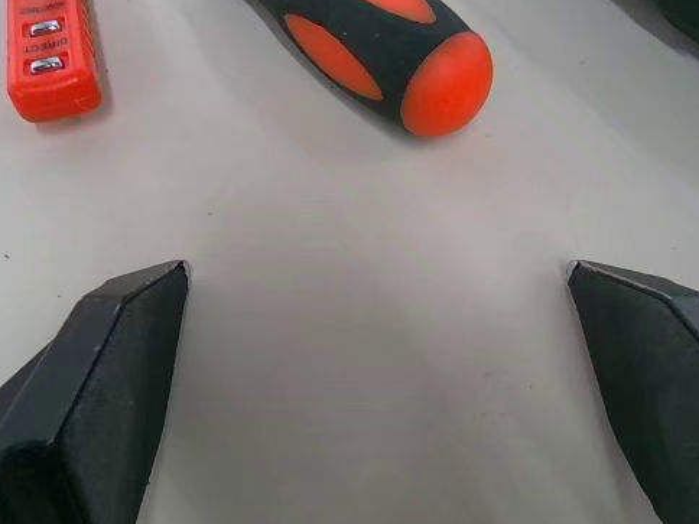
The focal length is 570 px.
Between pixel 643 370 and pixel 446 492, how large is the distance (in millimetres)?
33

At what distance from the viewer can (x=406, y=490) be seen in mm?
86

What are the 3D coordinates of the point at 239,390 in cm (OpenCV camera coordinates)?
(-1.8, 2.1, 9.4)

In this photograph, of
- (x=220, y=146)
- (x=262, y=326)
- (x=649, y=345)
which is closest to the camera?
(x=649, y=345)

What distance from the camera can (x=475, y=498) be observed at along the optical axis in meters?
0.09

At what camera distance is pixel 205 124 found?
0.411 ft

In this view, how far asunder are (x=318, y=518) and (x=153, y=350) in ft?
0.11

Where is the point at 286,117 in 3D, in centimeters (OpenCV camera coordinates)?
(-1.4, -3.2, 12.5)

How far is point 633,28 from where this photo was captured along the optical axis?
14.4cm

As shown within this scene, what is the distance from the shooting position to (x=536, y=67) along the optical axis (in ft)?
0.45

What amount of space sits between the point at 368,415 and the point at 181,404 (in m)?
0.03

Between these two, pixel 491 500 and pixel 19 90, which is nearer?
pixel 491 500

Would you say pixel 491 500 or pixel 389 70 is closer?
pixel 491 500

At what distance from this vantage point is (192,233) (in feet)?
0.36

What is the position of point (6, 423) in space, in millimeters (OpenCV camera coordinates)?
(-36, 17, 59)

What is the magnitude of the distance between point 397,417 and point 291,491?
2.0 cm

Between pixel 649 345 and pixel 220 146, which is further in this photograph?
pixel 220 146

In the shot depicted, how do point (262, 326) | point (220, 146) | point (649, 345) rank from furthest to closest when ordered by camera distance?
point (220, 146) > point (262, 326) > point (649, 345)

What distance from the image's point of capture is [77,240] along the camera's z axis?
10.9 centimetres

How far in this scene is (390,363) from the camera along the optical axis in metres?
0.10

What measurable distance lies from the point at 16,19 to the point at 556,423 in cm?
14.0

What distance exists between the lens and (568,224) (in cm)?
11.3

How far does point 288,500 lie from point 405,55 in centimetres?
8.0
